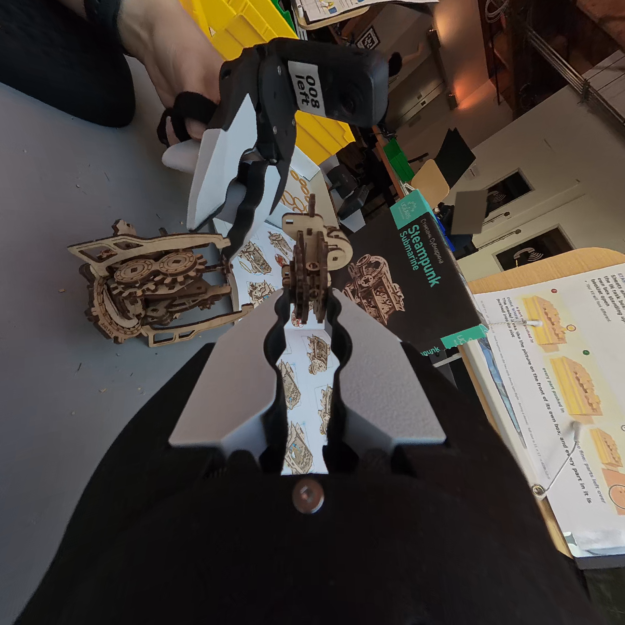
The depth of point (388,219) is 0.347 m.
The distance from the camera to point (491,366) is 0.354 m.
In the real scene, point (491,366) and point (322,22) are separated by 1.132 m, point to point.
